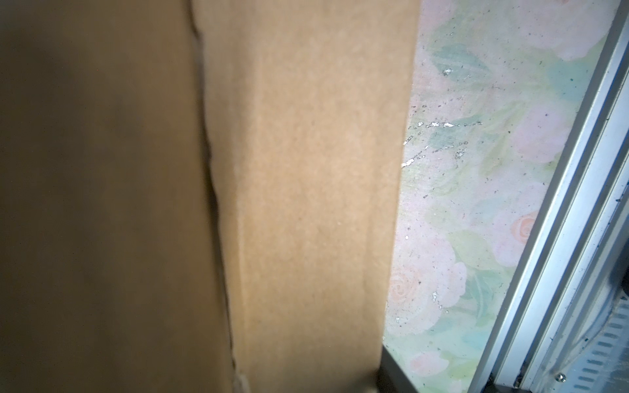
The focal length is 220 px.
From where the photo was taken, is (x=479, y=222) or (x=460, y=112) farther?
(x=479, y=222)

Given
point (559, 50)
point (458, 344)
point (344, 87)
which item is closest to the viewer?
point (344, 87)

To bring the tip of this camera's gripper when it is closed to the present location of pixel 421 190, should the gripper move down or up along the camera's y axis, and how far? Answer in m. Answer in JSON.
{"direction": "up", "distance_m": 0.073}

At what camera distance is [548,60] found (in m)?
0.187

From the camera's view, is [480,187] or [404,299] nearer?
[480,187]

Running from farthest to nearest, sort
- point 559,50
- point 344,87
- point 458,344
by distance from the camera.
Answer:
1. point 458,344
2. point 559,50
3. point 344,87

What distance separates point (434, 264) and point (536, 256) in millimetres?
101

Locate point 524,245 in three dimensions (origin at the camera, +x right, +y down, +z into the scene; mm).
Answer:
(221, 29, 222)

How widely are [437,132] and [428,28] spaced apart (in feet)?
0.262

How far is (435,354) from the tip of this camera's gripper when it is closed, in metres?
0.242

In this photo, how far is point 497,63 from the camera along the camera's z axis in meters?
0.189

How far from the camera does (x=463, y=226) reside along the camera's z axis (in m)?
0.221

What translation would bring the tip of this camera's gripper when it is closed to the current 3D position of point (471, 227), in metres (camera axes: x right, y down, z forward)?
(0.167, -0.039, 0.126)

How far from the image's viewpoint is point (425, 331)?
0.815ft

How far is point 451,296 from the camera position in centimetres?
23.8

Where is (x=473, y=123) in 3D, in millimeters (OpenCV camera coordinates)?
(152, -77, 200)

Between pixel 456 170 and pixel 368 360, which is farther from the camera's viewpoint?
pixel 456 170

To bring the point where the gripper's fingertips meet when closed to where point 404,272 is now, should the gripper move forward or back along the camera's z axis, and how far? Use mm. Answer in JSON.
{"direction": "forward", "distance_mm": 140}

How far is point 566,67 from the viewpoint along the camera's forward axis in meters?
0.188

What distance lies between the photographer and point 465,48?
0.188m

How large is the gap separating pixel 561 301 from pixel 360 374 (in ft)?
1.001

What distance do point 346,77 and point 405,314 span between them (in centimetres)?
25.6

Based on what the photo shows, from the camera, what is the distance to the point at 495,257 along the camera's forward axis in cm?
22.6

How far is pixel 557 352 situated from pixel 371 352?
13.02 inches

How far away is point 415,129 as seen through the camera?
0.203m

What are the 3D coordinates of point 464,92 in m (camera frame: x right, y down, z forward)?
(0.140, -0.101, 0.195)

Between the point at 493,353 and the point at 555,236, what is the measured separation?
0.445 feet
